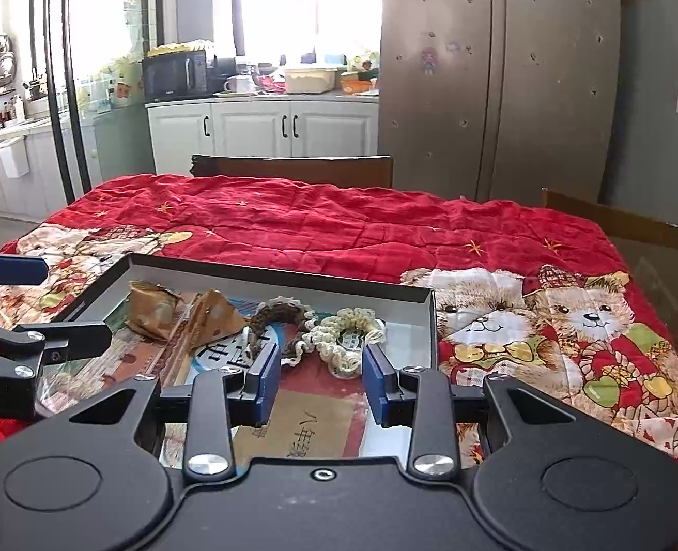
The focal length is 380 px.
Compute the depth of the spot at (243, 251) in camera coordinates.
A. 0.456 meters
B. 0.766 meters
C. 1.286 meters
A.
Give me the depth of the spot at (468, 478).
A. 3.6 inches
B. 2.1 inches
B.
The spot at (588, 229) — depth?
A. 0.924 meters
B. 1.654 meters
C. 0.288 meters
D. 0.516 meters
D.
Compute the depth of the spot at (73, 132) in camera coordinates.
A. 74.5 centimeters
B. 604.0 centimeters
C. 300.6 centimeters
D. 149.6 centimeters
D.
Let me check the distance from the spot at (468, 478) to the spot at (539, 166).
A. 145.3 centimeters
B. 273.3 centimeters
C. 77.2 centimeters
A.
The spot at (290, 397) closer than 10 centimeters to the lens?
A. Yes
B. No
B.
